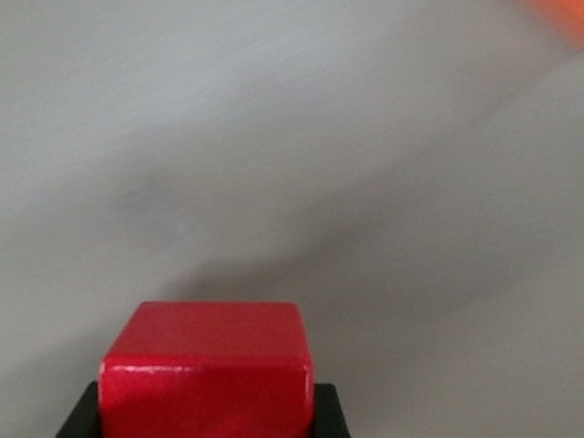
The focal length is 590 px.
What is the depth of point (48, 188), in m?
0.230
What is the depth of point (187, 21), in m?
0.225
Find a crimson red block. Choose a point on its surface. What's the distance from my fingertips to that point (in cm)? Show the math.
Where the fingertips would meet: pixel (210, 413), depth ≈ 16.4 cm
Crimson red block: pixel (203, 381), depth ≈ 13.6 cm
Forward = object depth − fingertip depth = 13.6 − 16.4 = -2.8 cm
Right of the fingertips ≈ 0.0 cm
Down from the fingertips ≈ -1.8 cm
Straight-line distance = √(forward² + right² + down²) = √((-2.8)² + 0.0² + (-1.8)²) = 3.3 cm
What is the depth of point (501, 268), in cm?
23.9
